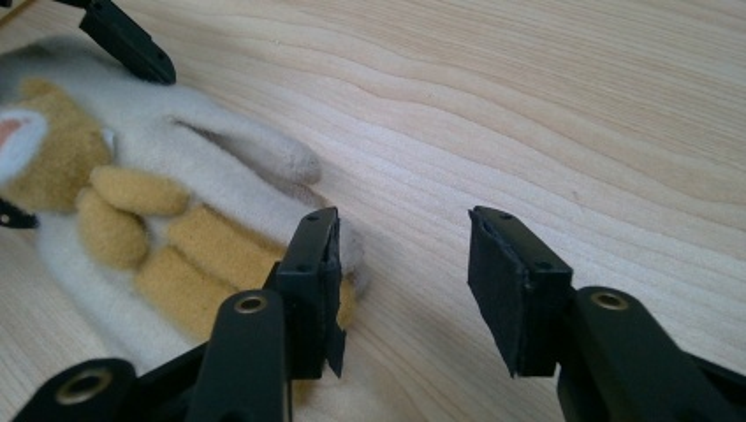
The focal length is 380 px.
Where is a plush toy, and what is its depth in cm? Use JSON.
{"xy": [169, 220], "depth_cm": 12.7}
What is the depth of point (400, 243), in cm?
14.8
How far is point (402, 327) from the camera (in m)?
0.13
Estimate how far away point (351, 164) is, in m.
0.17
